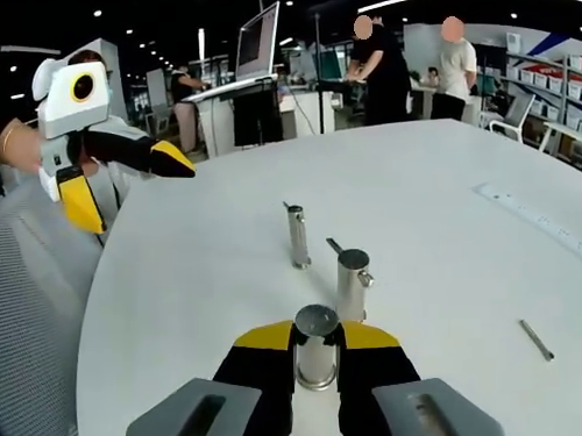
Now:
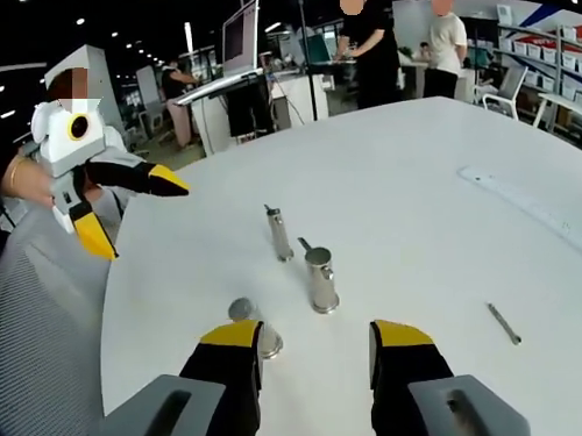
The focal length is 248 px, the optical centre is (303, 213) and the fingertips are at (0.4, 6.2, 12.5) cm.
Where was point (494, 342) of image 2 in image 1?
[526, 358]
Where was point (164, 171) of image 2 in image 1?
[169, 148]
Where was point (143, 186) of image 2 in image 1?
[144, 163]
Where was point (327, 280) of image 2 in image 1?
[364, 288]
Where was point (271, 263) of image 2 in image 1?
[285, 269]
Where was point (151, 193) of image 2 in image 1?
[153, 172]
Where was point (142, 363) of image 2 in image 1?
[129, 363]
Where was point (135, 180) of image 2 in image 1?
[135, 157]
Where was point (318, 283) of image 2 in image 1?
[350, 291]
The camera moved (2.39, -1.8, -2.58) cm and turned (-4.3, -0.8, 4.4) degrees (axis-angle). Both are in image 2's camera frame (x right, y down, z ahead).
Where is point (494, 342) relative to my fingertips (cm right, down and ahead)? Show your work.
Match in image 1: (526, 358)
Lens distortion: too large to triangulate
Estimated depth ≈ 14.1 cm
Right of the camera ≈ 16.2 cm
Down from the camera ≈ 11.0 cm
From the fingertips = (right, down, depth) − fingertips = (16.2, 11.0, 14.1) − (0.4, 6.2, 12.5) = (15.8, 4.8, 1.6) cm
Between the fingers? no
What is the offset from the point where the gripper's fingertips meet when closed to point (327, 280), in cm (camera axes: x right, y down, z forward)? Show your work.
Match in image 1: (364, 288)
Lens distortion: small
Without the rotation = (364, 288) rotated by (4.3, 0.8, -4.4) degrees = (371, 263)
Shift in x = 371 − 327 = 44 px
Pixels from centre = 371 − 303 = 68 px
Depth = (focal length × move right − pixels from centre × move ahead) ÷ shift = (248 × 2.39 − 68 × (-2.58)) ÷ 44 = (592.72 − (-175.44)) ÷ 44 = 768.16 ÷ 44 = 17.5 cm
Right of the camera ≈ 1.7 cm
Down from the camera ≈ 4.9 cm
From the fingertips = (right, down, depth) − fingertips = (1.7, 4.9, 17.5) − (0.4, 6.2, 12.5) = (1.3, -1.3, 5.0) cm
Between the fingers? no
